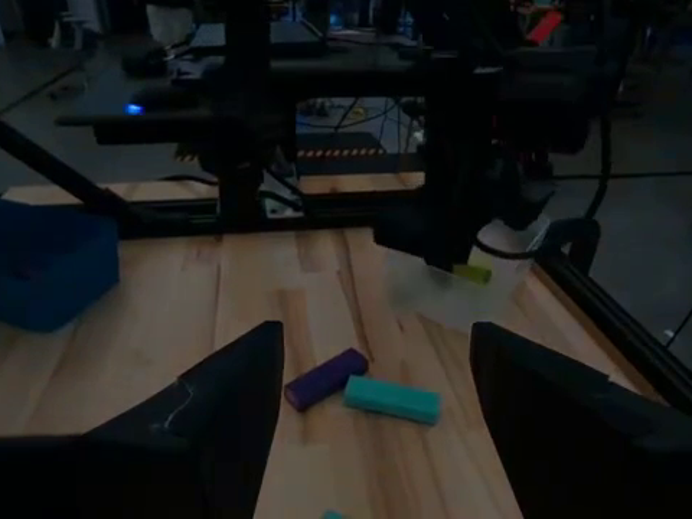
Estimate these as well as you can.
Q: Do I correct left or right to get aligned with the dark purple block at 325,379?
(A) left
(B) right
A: A
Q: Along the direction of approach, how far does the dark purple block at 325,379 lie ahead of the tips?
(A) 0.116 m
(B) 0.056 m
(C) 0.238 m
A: C
